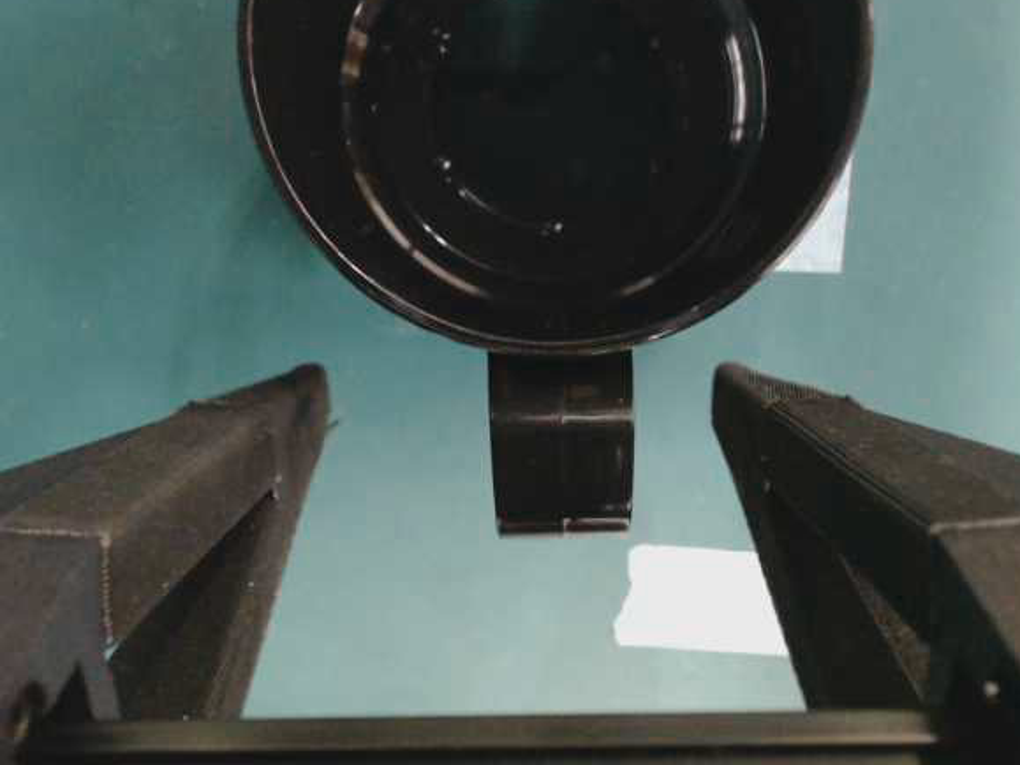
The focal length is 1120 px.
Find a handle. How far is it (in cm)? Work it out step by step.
Location: (561, 413)
Opposite edges: (561, 361), (563, 534)
Size in the image = √((563 - 561)² + (534 - 361)²) = 173 px
True size ≈ 2.0 cm
Depth = focal length × true size / size in the image = 1120 × 2.0 / 173 = 12.9 cm
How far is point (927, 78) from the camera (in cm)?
18.8
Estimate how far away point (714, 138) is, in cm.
17.2
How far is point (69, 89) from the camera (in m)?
0.190
